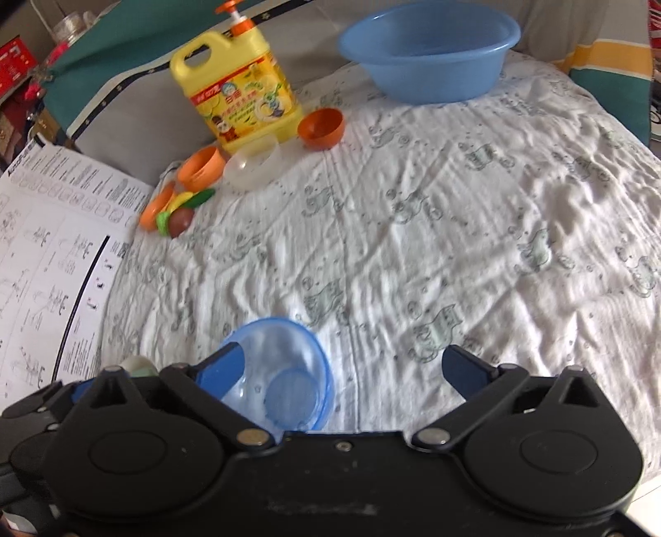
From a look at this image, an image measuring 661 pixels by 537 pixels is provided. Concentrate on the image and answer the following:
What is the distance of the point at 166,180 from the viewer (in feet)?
1.881

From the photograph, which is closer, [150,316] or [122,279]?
[150,316]

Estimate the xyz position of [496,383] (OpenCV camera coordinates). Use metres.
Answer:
(0.044, 0.031, 0.076)

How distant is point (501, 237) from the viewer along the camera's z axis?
0.762 ft

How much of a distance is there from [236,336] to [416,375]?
13.8 cm

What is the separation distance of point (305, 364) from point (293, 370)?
1.2 centimetres

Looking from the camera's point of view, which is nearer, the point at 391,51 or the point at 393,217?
the point at 393,217

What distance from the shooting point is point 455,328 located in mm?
211

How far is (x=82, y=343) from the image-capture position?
0.402 meters

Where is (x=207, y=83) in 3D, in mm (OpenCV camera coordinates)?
(-201, -282, 361)

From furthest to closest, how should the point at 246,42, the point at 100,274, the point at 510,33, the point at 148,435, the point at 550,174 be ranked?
1. the point at 100,274
2. the point at 246,42
3. the point at 510,33
4. the point at 550,174
5. the point at 148,435

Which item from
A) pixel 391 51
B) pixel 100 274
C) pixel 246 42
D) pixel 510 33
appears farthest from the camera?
pixel 100 274

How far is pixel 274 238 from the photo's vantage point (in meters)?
0.338

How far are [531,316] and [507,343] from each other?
0.092ft

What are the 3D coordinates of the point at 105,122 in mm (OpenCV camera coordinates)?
(-593, -377, 524)

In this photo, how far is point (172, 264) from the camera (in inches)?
15.53

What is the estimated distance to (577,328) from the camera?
169 millimetres

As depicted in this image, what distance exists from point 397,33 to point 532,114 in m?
0.293

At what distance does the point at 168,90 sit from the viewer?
1.610ft

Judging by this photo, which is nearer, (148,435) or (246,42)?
(148,435)

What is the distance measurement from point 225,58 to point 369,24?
0.828ft

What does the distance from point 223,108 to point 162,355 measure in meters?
0.365

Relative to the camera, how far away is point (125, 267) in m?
0.473
